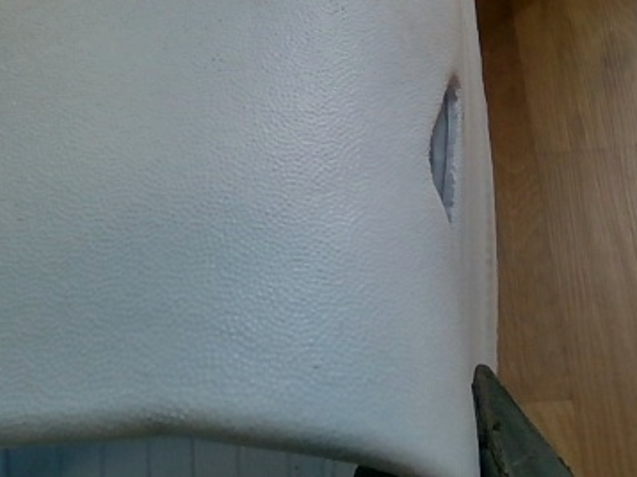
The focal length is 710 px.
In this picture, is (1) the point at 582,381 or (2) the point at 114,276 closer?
(2) the point at 114,276

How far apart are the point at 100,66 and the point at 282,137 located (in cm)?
2.7

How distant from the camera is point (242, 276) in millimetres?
71

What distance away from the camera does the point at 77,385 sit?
0.225 ft

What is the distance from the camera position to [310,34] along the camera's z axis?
0.084 m

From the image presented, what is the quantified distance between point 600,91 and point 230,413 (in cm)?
62.1

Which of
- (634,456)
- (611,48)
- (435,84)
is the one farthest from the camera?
(611,48)

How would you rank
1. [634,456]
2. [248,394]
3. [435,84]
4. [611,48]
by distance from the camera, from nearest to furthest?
[248,394], [435,84], [634,456], [611,48]

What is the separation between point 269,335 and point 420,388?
0.65 inches

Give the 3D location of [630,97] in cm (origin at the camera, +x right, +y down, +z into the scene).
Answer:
(27.5, -12.5, 59.7)

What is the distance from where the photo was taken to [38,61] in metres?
0.094

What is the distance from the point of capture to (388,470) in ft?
0.224

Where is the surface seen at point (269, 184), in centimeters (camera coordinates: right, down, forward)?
(-0.5, -0.6, 7.5)

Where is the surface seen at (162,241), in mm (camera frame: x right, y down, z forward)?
(-16, 0, 74)

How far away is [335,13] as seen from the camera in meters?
0.086

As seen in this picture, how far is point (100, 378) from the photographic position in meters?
0.068

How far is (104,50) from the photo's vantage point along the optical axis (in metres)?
0.090

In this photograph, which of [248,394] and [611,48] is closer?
[248,394]

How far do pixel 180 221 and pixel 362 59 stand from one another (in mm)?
29

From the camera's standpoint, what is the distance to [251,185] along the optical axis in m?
0.075

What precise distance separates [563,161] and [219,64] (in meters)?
0.548

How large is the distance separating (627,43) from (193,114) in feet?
2.119

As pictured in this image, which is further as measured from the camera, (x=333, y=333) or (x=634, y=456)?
(x=634, y=456)
